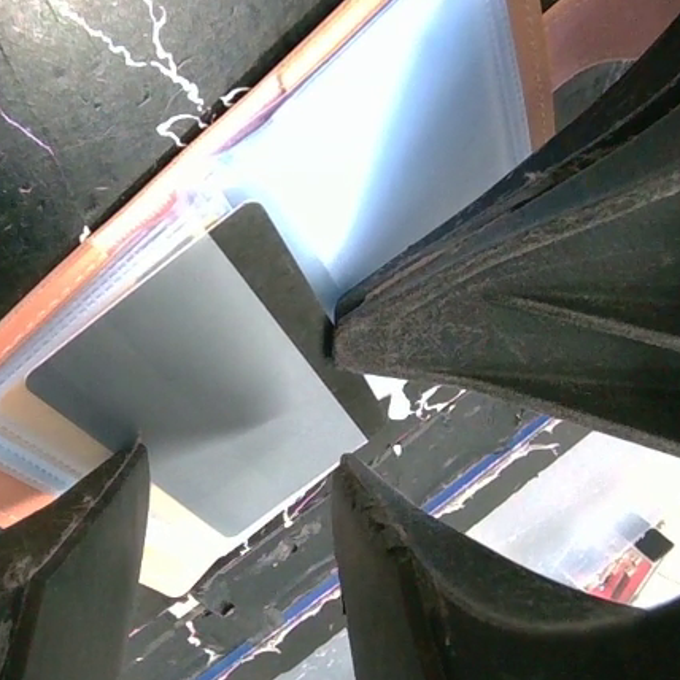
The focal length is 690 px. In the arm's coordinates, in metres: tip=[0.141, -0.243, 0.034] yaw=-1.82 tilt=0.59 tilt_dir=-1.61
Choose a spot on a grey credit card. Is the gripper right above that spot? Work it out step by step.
Grey credit card: at (202, 383)
Going straight down, the gripper lands at: (207, 423)
Error right in the picture ≈ 0.000 m
Error up in the picture ≈ 0.012 m
Picture right, in the arm's axes = (cos(yaw), sin(yaw)) = (cos(-1.82), sin(-1.82)) = (-0.247, -0.969)
Picture up, in the arm's axes = (-sin(yaw), cos(yaw)) = (0.969, -0.247)
Move = error right × picture right + error up × picture up = 0.000 × (-0.247, -0.969) + 0.012 × (0.969, -0.247) = (0.012, -0.003) m
New position = tip + move = (0.141, -0.243) + (0.012, -0.003) = (0.153, -0.246) m
Distance to move = √(0.012² + (-0.003)²) = 0.012 m
Lined up (within 0.02 m)? 0.012 < 0.02, so yes
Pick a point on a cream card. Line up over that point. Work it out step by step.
Cream card: at (175, 553)
Going straight down, the gripper lands at: (207, 423)
Error right in the picture ≈ -0.009 m
Error up in the picture ≈ -0.052 m
Picture right, in the arm's axes = (cos(yaw), sin(yaw)) = (cos(-1.82), sin(-1.82)) = (-0.247, -0.969)
Picture up, in the arm's axes = (-sin(yaw), cos(yaw)) = (0.969, -0.247)
Move = error right × picture right + error up × picture up = -0.009 × (-0.247, -0.969) + (-0.052) × (0.969, -0.247) = (-0.048, 0.022) m
New position = tip + move = (0.141, -0.243) + (-0.048, 0.022) = (0.093, -0.221) m
Distance to move = √((-0.048)² + 0.022²) = 0.053 m
Lined up before the move (within 0.02 m)? 0.053 ≥ 0.02, so no
